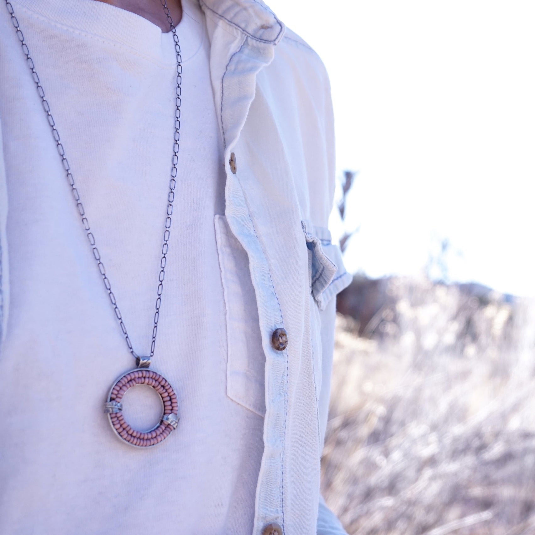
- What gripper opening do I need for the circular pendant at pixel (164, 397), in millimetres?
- 39 millimetres
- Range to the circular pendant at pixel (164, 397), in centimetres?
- 51.2 centimetres
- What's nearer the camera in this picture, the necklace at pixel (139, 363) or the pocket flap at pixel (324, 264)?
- the necklace
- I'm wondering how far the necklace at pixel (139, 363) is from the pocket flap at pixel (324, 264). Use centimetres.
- 16.9 centimetres
